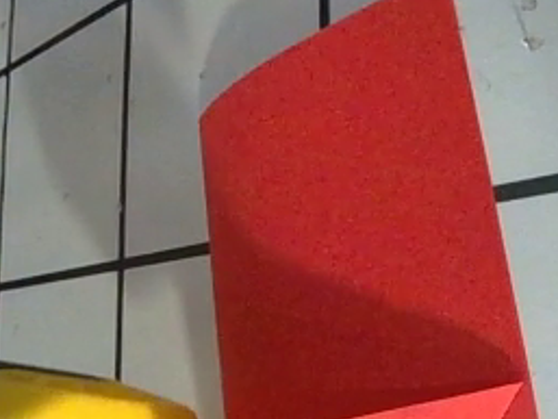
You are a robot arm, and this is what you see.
Quick check: how far is the spot at pixel (142,166) from the spot at pixel (235,361)?
A) 2.2 centimeters
B) 4.3 centimeters
C) 16.8 centimeters
D) 8.5 centimeters
D) 8.5 centimeters

which one closer to camera, the spot at pixel (404,287) or the spot at pixel (235,361)?
A) the spot at pixel (235,361)
B) the spot at pixel (404,287)
B) the spot at pixel (404,287)

Depth comparison between the spot at pixel (142,166) and the spot at pixel (92,387): which is farther?
A) the spot at pixel (142,166)
B) the spot at pixel (92,387)
A) the spot at pixel (142,166)

Could you figure out which of the spot at pixel (422,265) and the spot at pixel (185,285) is farther away?
A) the spot at pixel (185,285)
B) the spot at pixel (422,265)
A) the spot at pixel (185,285)

Give me the direct distance from the spot at pixel (422,265) to the spot at pixel (404,287). In centimeters, please.
0.7 centimeters

